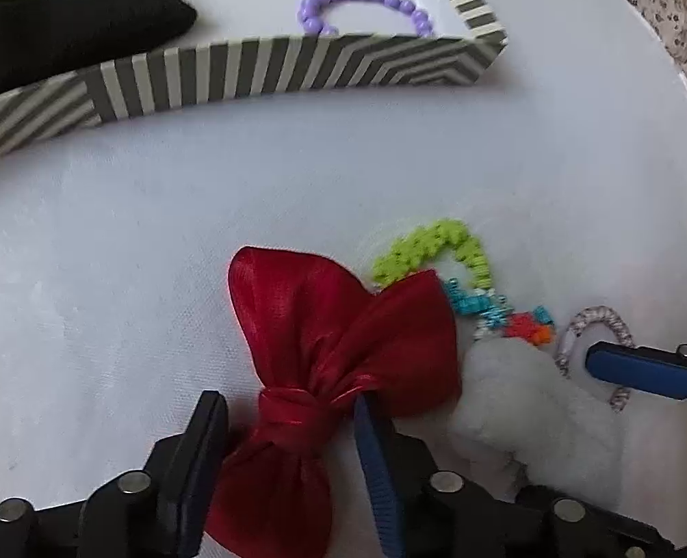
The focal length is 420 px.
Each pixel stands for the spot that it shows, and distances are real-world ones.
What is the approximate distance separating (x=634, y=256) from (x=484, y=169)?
0.379 feet

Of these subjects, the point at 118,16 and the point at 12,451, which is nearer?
the point at 12,451

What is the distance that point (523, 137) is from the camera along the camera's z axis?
20.1cm

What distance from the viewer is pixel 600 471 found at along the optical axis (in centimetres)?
11.8

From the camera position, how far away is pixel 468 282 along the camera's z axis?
16.0 cm

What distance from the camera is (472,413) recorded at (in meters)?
0.122

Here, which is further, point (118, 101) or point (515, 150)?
point (515, 150)

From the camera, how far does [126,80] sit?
0.398 feet

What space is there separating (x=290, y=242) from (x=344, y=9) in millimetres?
138

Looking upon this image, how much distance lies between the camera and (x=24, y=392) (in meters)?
0.108

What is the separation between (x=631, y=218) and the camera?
0.216 meters

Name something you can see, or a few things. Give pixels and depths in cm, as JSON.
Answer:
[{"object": "red bow", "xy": [334, 377], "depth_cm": 11.9}, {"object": "table", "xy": [19, 315], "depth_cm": 11.4}, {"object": "striped tray", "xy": [265, 72], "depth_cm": 14.7}]

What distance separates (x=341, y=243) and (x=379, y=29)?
0.410 ft

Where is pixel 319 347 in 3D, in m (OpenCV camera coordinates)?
(-0.007, 0.020, 0.121)

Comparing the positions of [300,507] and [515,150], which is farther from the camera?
[515,150]

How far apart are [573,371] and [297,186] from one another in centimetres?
14.6

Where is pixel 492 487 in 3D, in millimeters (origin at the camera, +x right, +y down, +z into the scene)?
(61, 81, 145)

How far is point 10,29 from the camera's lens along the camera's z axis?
9.7 centimetres
